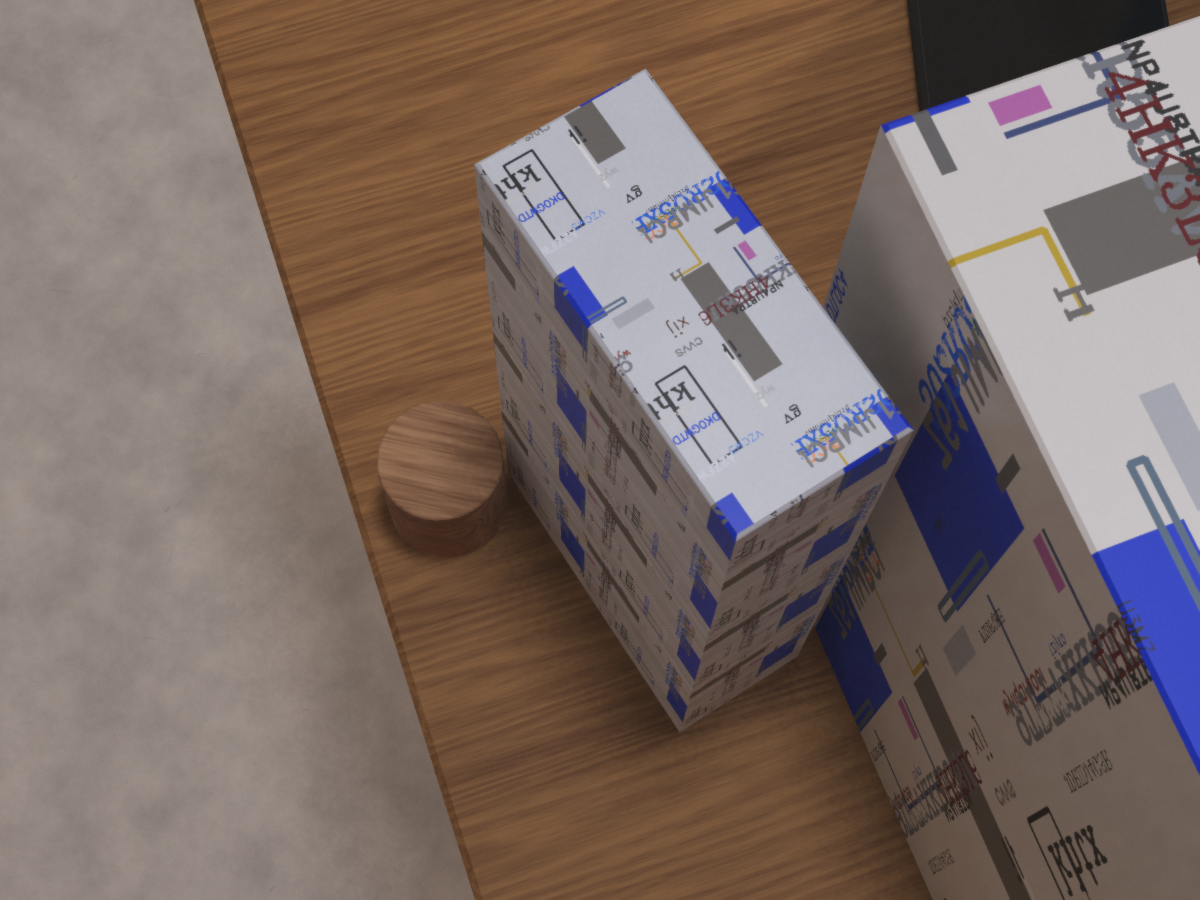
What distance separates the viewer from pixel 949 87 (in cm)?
53.5

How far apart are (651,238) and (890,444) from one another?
57 millimetres

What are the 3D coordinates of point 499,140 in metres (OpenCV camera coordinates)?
(-0.030, -0.091, 0.536)

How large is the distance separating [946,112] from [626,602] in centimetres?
17.6

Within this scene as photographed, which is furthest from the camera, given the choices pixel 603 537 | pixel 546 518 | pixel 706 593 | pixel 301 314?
pixel 301 314

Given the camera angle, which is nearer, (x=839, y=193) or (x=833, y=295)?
(x=833, y=295)

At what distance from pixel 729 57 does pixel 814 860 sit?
23.7 centimetres

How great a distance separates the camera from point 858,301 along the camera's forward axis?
1.144 feet

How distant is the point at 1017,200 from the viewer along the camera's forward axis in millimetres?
298

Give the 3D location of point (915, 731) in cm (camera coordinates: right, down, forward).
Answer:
(7.3, 6.5, 42.2)

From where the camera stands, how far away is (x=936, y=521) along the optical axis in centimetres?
34.9

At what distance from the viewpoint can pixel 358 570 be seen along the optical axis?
53.72 inches

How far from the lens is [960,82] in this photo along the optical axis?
0.535 m

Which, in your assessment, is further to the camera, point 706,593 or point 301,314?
point 301,314

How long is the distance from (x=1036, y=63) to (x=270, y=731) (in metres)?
0.925

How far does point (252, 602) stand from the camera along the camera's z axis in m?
1.355

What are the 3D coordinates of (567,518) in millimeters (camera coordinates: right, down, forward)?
(-8, 17, 454)

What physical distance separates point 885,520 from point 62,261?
3.869ft

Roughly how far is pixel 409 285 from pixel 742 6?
0.443 ft

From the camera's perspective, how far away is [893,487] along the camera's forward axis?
14.55 inches

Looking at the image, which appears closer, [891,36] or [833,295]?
[833,295]

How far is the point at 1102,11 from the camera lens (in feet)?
1.784

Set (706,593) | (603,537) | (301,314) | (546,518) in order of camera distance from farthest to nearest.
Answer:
1. (301,314)
2. (546,518)
3. (603,537)
4. (706,593)
